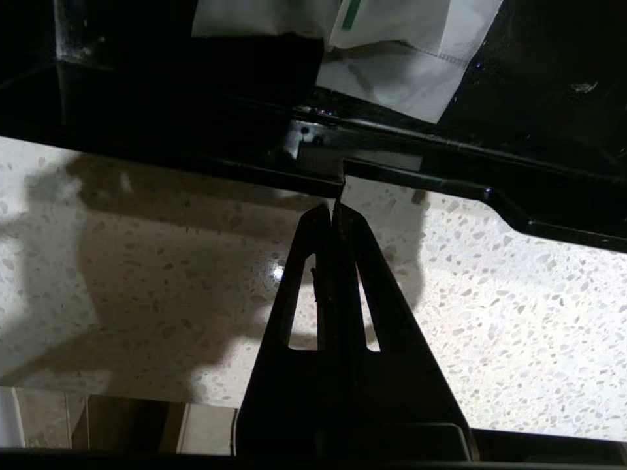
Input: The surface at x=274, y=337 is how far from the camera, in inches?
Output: 3.6 in
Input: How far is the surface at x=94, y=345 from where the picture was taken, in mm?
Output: 170 mm
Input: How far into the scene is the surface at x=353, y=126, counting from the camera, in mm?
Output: 124 mm
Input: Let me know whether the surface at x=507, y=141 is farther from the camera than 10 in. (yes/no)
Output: no
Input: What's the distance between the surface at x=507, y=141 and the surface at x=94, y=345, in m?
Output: 0.171 m
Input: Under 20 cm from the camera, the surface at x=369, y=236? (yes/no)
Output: yes
